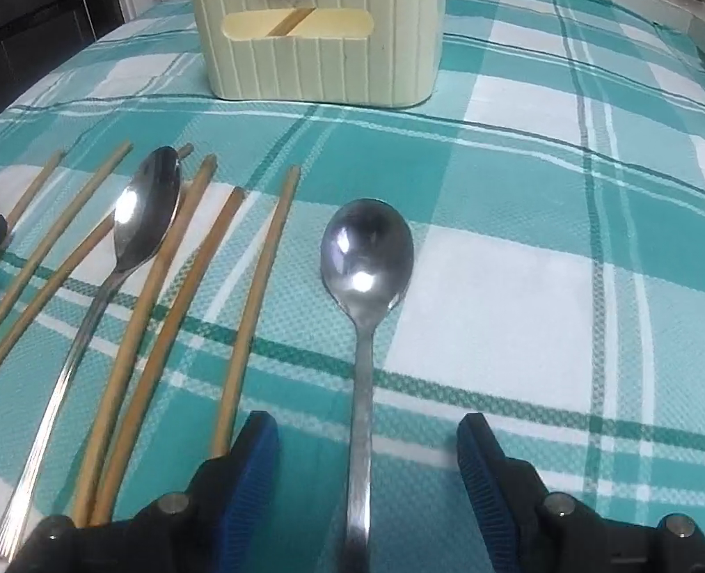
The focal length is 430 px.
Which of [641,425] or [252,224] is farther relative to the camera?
[252,224]

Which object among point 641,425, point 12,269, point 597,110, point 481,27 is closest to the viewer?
point 641,425

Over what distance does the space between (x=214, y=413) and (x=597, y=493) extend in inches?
5.18

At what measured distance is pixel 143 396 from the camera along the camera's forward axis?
0.451 feet

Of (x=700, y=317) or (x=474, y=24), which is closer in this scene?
(x=700, y=317)

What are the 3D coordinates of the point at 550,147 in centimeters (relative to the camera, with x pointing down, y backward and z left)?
(-8.3, -22.4, -11.5)

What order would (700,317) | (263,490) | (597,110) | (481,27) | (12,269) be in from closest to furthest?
1. (263,490)
2. (700,317)
3. (12,269)
4. (597,110)
5. (481,27)

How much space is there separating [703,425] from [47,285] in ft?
0.986

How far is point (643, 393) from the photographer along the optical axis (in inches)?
5.13

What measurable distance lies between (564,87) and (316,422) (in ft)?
0.991

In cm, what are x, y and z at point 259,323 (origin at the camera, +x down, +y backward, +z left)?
(1.4, -15.8, 3.5)

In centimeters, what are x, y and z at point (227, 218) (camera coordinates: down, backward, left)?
(-3.2, -19.2, 5.8)

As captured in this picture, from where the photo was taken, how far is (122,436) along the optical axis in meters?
0.127

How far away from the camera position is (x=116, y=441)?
12.9 cm

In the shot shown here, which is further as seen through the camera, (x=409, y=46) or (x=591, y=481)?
(x=409, y=46)

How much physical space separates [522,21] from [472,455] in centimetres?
47.2

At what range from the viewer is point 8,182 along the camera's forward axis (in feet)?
0.805

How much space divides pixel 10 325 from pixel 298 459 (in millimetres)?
162

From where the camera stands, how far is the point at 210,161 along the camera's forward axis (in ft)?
0.702

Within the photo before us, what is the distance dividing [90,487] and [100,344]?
0.199 feet

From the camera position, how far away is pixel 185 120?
0.852 ft

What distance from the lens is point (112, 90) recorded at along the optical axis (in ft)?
1.039

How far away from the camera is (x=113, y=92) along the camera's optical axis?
1.021 ft
